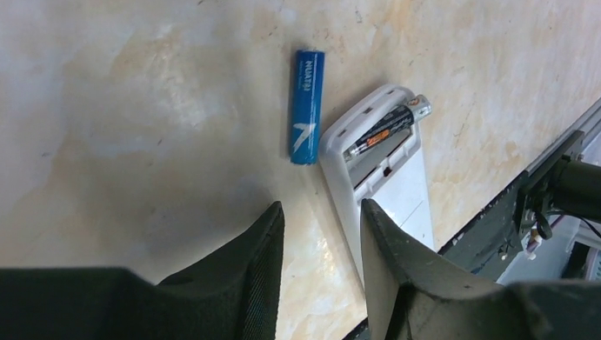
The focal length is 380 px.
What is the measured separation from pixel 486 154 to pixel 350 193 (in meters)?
0.182

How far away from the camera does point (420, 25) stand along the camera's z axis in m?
0.180

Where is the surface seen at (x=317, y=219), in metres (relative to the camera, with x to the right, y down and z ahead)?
(0.008, 0.023, 0.173)

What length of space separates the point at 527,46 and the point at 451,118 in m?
0.116

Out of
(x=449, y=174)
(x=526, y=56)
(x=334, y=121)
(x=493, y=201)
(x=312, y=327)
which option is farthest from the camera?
(x=493, y=201)

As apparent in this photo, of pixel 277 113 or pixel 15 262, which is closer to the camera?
pixel 15 262

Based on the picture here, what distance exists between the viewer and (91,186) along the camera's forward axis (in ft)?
0.343

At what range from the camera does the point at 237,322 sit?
64 mm

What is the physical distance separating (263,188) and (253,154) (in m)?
0.015

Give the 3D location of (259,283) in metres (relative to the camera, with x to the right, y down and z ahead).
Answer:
(-0.009, 0.026, 0.086)

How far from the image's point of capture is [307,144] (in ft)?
0.462

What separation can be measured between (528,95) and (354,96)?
0.232 metres

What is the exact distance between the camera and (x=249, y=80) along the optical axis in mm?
126

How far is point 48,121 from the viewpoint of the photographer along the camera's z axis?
0.307 feet

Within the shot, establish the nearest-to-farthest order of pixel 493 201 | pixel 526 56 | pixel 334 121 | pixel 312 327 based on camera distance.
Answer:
pixel 334 121
pixel 312 327
pixel 526 56
pixel 493 201

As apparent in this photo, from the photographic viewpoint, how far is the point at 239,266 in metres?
0.085

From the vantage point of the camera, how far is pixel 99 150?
4.06 inches

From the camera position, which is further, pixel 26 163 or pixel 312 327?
pixel 312 327

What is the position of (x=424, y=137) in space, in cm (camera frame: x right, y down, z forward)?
(7.2, -1.9, 21.5)

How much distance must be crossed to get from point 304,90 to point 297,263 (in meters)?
0.081

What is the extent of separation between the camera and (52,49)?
3.51 inches

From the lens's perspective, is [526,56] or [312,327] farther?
[526,56]

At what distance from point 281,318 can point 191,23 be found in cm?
13.3
